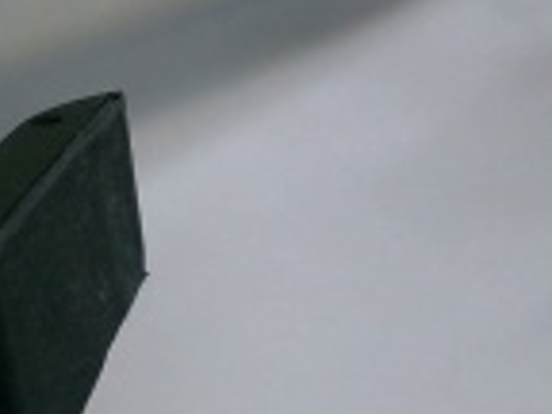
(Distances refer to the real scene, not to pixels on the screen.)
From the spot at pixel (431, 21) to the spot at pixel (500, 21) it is five centimetres.
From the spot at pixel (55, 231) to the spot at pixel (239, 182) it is twenty-four centimetres.
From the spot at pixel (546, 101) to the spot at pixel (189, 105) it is nineteen centimetres.
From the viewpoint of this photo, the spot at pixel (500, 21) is forty-five centimetres away.
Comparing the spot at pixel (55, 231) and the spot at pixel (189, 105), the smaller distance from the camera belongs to the spot at pixel (55, 231).
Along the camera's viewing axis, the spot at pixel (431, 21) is forty-three centimetres out.
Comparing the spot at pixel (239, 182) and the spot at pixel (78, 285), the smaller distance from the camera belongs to the spot at pixel (78, 285).
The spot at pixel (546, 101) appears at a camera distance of forty-two centimetres.
